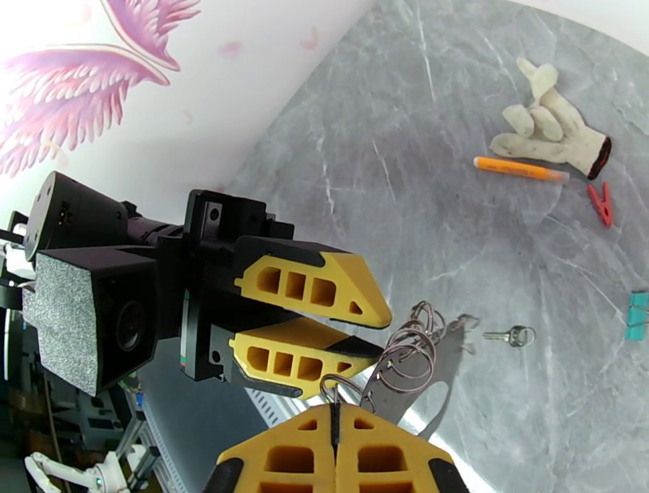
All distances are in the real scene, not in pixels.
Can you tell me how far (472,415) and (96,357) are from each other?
14.86 inches

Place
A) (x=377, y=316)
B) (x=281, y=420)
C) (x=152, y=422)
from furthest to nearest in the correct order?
(x=152, y=422), (x=281, y=420), (x=377, y=316)

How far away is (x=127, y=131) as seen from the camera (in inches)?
22.07

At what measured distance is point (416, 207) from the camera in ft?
1.484

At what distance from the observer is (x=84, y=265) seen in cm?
7.7

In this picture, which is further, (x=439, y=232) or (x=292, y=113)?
(x=292, y=113)

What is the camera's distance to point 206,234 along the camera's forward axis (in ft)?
0.514

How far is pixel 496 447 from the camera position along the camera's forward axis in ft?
0.986

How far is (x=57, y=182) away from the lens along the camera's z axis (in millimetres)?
134

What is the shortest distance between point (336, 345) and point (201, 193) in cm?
9.3

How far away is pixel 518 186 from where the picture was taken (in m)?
0.377

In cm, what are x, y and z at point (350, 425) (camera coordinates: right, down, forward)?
(0.4, 4.4, 7.7)

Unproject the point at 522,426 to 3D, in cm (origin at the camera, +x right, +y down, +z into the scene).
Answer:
(21.0, 19.7, 29.4)

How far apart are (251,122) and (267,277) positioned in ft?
2.184

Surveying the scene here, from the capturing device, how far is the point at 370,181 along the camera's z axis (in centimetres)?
50.9

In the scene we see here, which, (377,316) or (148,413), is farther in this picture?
(148,413)

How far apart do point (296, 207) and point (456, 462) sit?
0.462 m

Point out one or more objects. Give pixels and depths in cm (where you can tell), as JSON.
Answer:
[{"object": "table", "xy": [454, 122], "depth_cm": 45.4}, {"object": "keys", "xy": [519, 336], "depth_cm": 33.1}, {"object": "teal clip", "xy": [638, 313]}]
